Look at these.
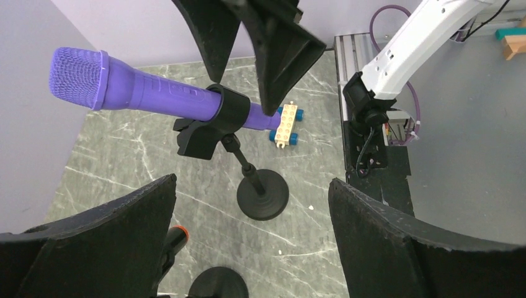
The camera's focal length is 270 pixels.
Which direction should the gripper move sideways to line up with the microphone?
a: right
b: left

b: left

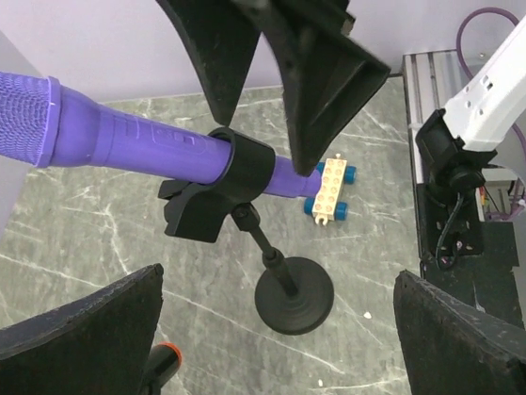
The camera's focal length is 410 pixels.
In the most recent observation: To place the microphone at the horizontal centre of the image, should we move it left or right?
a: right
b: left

a: right

